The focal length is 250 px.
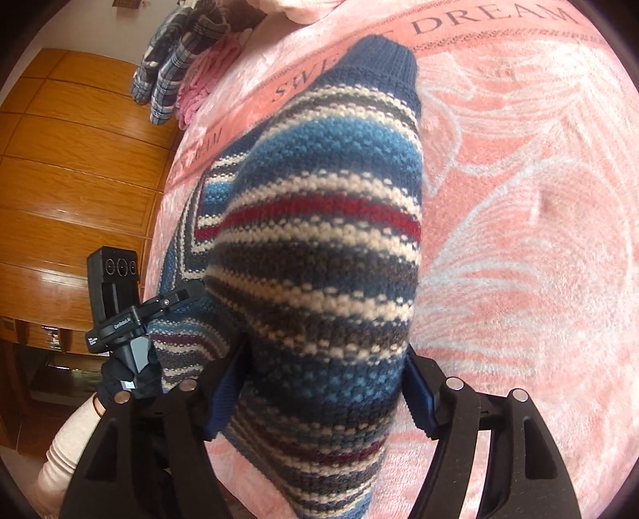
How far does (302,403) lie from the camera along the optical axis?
0.084 meters

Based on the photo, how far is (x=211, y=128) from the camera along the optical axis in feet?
1.509

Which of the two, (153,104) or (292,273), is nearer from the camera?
(292,273)

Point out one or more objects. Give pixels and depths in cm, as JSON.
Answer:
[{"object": "pink bedspread", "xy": [519, 247], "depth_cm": 8.9}]

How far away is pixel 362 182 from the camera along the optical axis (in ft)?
0.282

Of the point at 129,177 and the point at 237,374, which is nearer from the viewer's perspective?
the point at 237,374

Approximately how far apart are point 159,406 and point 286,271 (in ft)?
0.228

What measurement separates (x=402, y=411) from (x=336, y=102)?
16.5 centimetres

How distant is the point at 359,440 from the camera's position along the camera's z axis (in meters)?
0.082

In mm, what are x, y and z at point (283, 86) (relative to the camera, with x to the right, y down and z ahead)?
(-51, -262, 272)

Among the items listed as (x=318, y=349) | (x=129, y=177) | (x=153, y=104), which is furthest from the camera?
(x=129, y=177)

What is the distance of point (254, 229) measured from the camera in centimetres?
10.4

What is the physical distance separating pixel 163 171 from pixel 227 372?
6.998 feet

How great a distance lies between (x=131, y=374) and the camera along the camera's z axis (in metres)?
0.182

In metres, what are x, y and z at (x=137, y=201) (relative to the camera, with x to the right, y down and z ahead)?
(-1.399, -0.541, 1.435)

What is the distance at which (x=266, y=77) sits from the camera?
319 mm

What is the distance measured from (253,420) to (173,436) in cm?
6.0

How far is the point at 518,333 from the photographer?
0.084 metres
